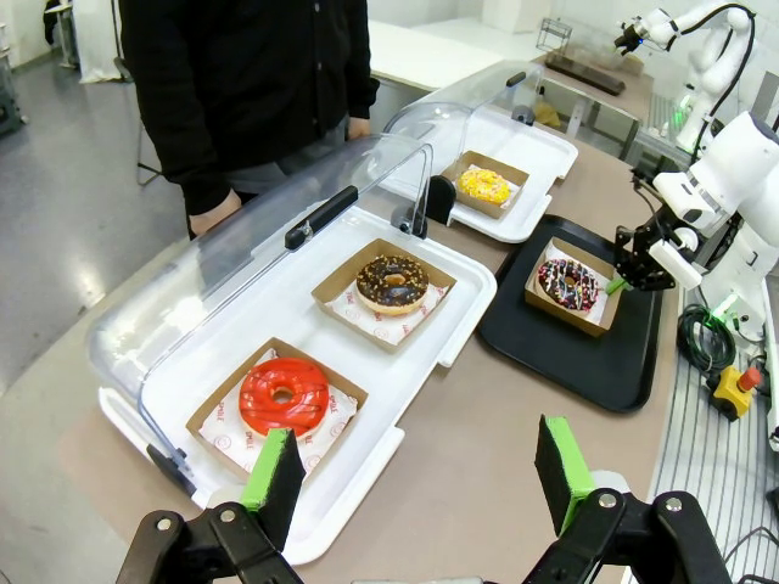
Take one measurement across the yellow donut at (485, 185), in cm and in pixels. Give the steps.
Physical size ≈ 9.3 cm
Edge pixels: (458, 178), (510, 192)
Apparent size = sqrt((510 - 458)^2 + (192 - 178)^2) = 54 px
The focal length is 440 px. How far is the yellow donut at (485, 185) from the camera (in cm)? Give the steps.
Distance = focal length * physical size / apparent size = 440 * 9.3 / 54 = 75.8 cm
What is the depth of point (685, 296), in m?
0.864
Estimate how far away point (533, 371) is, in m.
0.528
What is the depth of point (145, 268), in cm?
168.2
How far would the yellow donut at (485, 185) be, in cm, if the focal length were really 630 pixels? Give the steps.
Distance = focal length * physical size / apparent size = 630 * 9.3 / 54 = 108.5 cm
